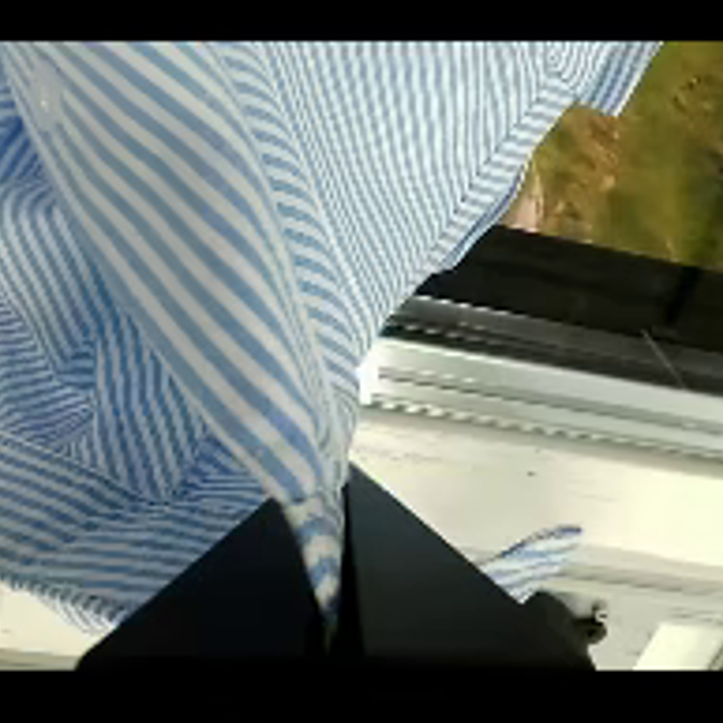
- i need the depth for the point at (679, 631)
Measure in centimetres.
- 53 centimetres.
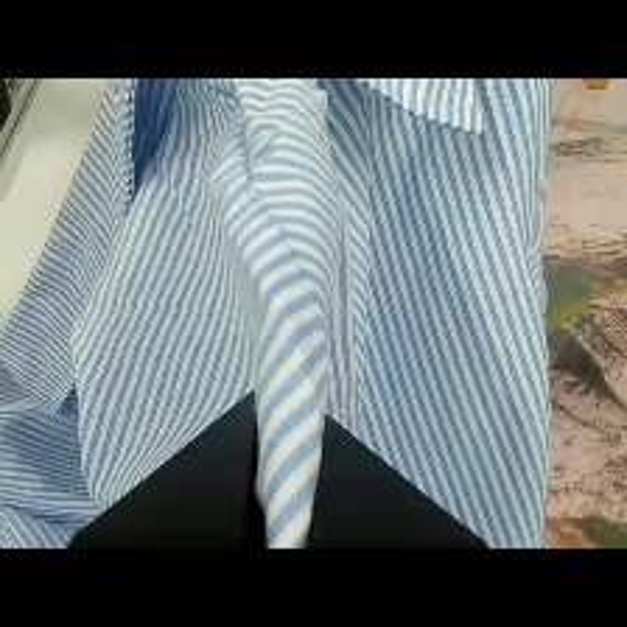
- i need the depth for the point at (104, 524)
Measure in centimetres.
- 14 centimetres.
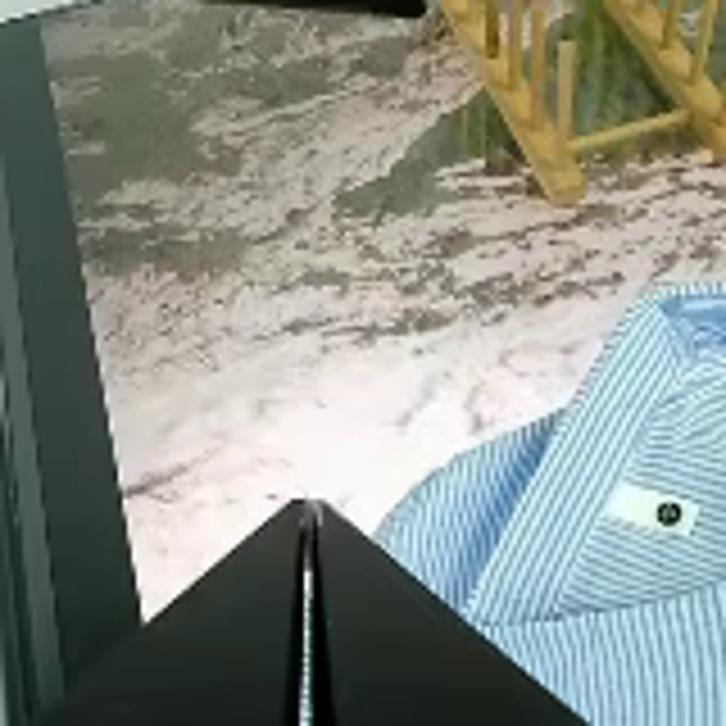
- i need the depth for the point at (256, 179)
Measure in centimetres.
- 71 centimetres.
